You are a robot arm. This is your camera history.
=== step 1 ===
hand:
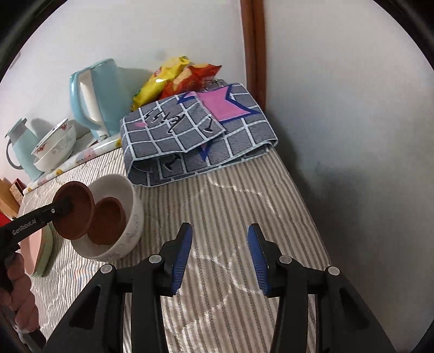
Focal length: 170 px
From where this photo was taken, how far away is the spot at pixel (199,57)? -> The camera is 38.4 cm from the spot at pixel (199,57).
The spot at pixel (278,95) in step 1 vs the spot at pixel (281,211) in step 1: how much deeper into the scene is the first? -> 18.6 cm more distance.
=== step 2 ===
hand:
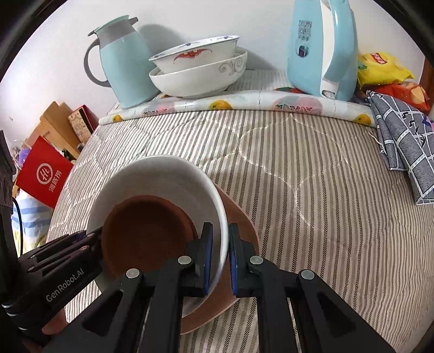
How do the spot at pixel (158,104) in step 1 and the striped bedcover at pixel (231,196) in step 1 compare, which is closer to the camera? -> The striped bedcover at pixel (231,196) in step 1 is closer to the camera.
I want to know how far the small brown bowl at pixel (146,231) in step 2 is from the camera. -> 12.3 cm.
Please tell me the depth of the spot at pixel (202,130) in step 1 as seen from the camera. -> Its depth is about 27.1 cm.
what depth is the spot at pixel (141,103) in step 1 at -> Its depth is about 34.8 cm.
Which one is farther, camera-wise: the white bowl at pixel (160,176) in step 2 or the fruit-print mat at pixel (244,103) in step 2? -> The fruit-print mat.
